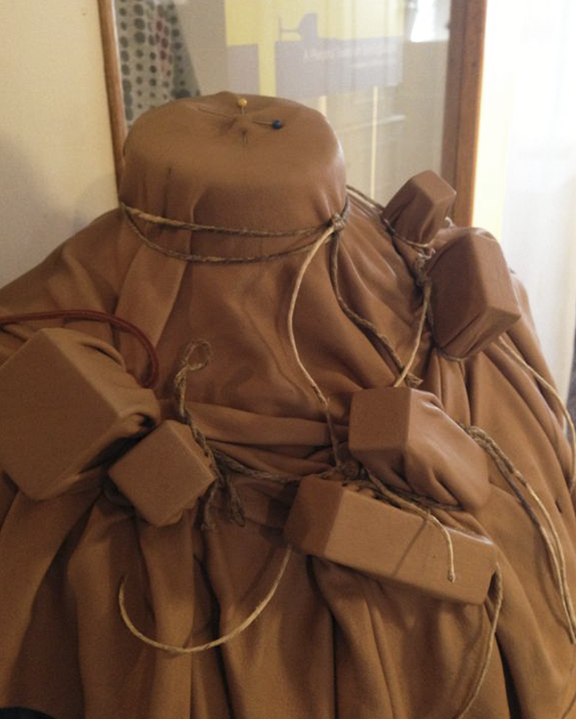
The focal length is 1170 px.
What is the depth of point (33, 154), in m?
0.751
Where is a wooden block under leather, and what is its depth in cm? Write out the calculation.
Position in the image: (388, 543)
Endpoints: (291, 508), (489, 578)
Span in the image = sqrt((489 - 291)^2 + (578 - 508)^2) = 210 px
Actual span: about 10.0 cm
Distance from the camera = focal length * actual span / span in the image = 1170 * 10.0 / 210 = 55.7 cm
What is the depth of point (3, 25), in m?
0.707
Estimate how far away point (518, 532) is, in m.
0.610
